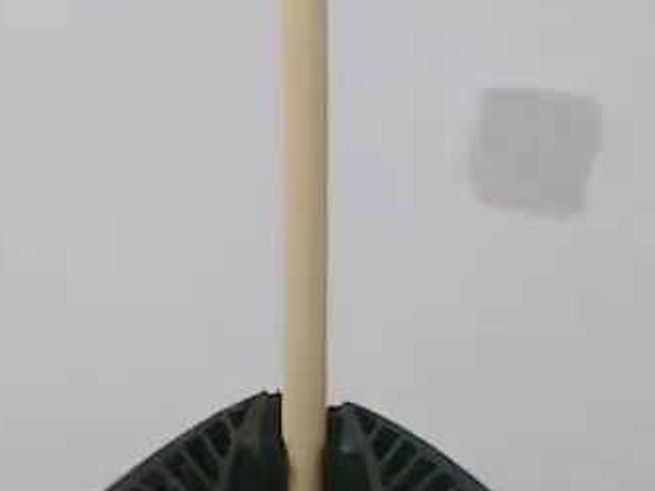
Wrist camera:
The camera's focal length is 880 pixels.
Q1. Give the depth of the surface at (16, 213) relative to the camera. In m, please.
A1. I'd say 0.485 metres.

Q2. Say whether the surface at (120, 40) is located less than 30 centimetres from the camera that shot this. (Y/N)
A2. N

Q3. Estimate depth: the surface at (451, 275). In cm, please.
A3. I'd estimate 43.9 centimetres.

